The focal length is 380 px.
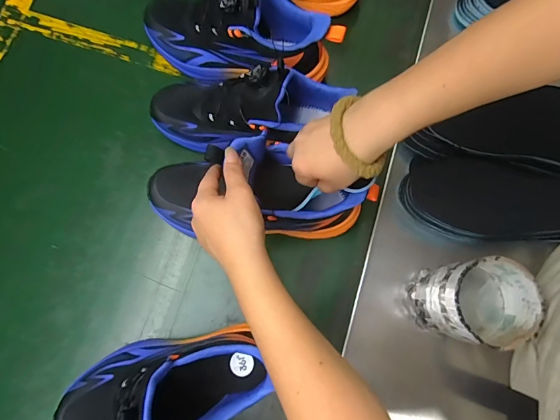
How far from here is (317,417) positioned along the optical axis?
24.6 centimetres

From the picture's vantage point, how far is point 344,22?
59.6 centimetres

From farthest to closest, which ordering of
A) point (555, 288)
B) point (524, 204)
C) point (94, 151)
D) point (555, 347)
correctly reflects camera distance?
1. point (94, 151)
2. point (524, 204)
3. point (555, 288)
4. point (555, 347)

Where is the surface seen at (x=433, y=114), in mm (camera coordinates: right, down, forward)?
(112, -70, 276)

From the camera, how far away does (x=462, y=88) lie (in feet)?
0.859

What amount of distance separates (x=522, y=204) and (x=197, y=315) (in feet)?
1.373

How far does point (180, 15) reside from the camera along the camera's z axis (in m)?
0.498

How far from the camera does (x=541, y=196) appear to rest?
0.444 m

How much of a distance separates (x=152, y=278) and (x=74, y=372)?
0.142m

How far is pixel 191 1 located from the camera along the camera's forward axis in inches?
19.42

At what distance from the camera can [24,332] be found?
469 millimetres

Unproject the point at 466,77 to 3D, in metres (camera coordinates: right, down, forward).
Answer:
(0.127, -0.090, 0.257)

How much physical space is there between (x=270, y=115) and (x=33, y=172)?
1.140 feet

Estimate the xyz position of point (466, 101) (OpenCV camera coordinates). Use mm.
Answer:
(133, -77, 268)

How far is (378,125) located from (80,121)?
0.432 meters

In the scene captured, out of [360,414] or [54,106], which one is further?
[54,106]

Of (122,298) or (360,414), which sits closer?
(360,414)

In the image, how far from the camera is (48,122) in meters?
0.528

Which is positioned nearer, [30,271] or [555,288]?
[555,288]

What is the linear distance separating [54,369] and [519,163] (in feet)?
1.998

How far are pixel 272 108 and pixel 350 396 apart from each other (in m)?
0.289

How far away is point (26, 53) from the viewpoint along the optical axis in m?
0.551

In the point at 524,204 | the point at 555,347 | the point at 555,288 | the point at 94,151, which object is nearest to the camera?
the point at 555,347
